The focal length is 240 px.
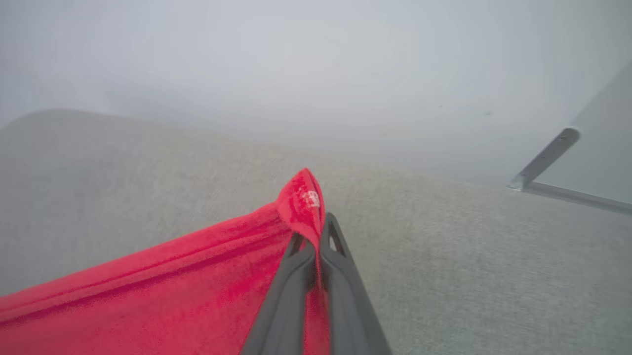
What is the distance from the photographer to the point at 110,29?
1.349 ft

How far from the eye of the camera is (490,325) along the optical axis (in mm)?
181

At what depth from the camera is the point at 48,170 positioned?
326 millimetres

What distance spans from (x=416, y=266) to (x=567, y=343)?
0.396 feet

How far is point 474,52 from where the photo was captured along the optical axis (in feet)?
0.946

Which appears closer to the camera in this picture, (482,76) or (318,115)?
(482,76)

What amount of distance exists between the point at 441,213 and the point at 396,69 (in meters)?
0.211

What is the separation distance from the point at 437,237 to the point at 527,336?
9.3 cm

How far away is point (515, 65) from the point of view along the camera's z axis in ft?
0.942

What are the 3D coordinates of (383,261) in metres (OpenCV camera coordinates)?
(0.061, 0.075, 0.213)

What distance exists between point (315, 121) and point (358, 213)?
0.265 m

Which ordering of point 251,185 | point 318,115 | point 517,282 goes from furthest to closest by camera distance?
point 318,115 → point 251,185 → point 517,282

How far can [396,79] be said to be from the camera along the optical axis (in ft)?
1.144

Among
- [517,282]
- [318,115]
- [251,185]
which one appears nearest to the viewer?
[517,282]

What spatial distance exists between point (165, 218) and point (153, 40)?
33.9 cm

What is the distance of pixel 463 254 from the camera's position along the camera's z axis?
21.3 cm

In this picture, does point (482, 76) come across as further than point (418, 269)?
Yes

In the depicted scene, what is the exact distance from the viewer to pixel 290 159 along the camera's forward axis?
0.960 ft

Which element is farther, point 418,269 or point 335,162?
point 335,162

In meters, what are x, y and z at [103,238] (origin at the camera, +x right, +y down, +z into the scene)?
(-0.224, 0.065, 0.250)

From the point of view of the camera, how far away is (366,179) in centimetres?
26.7

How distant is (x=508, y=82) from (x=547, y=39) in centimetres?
6.1

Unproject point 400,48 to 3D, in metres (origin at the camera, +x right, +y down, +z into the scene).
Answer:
(0.110, -0.166, 0.311)
